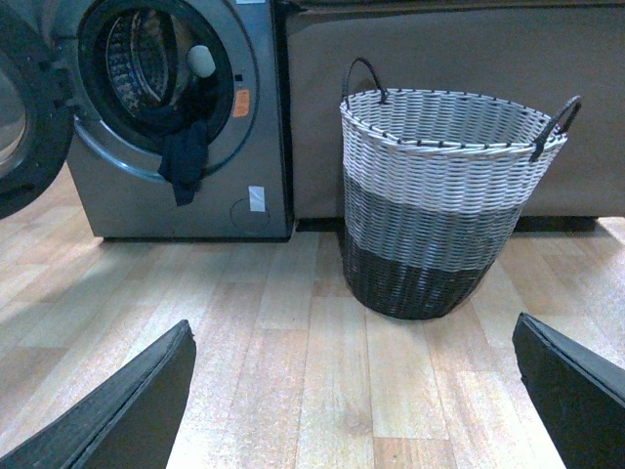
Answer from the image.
What's the distance to pixel x=419, y=181 from the camera position? A rough figure will do. Say it as you would aloud.
Answer:
six hundred eighty-five millimetres
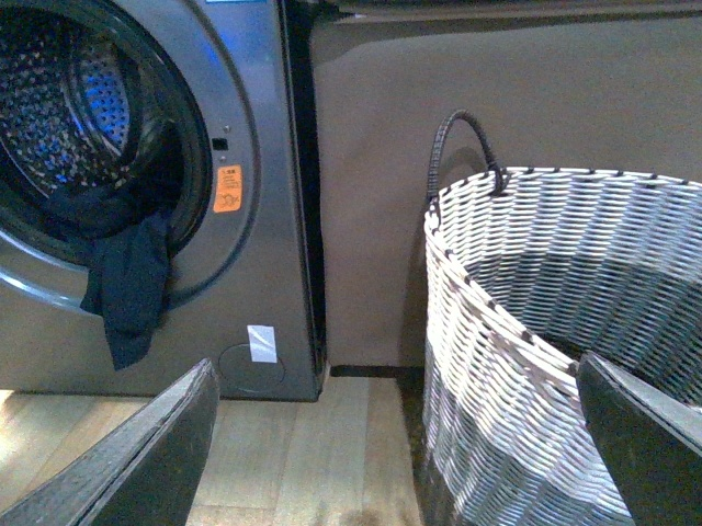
What's the distance to pixel x=624, y=279 from the camera position? A rough figure will do. Say it as you would aloud.
Answer:
six hundred two millimetres
